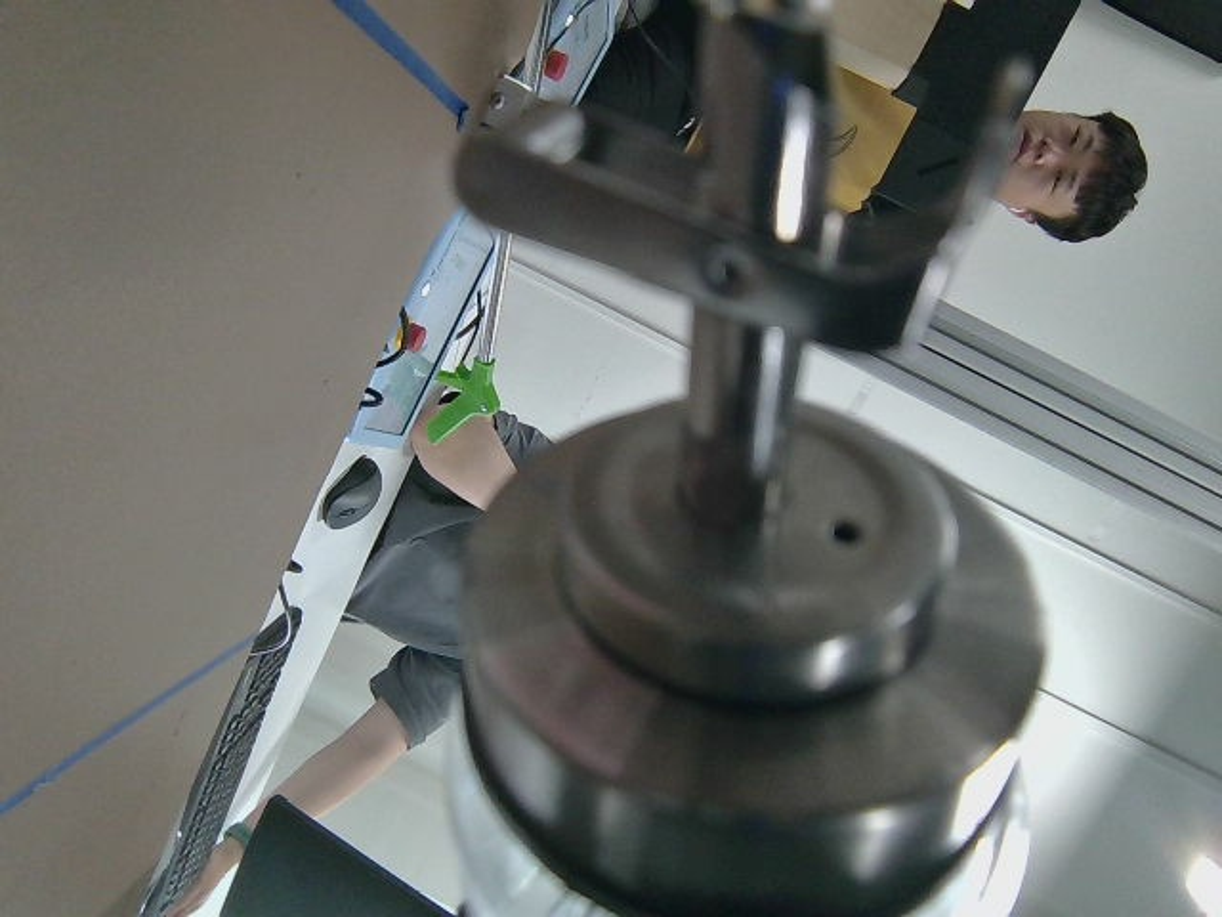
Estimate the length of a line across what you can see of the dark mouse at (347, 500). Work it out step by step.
True span ≈ 8.9 cm
Opposite edges: (326, 522), (378, 470)
Apparent span = √((378 - 326)² + (522 - 470)²) = 74 px
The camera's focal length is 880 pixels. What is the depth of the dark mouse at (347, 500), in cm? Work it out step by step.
Depth = focal length · true span / apparent span = 880 · 8.9 / 74 = 105.8 cm
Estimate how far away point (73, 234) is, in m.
0.280
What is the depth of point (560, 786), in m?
0.116
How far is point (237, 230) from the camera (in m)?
0.371
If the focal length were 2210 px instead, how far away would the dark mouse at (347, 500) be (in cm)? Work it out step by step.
Depth = focal length · true span / apparent span = 2210 · 8.9 / 74 = 265.8 cm
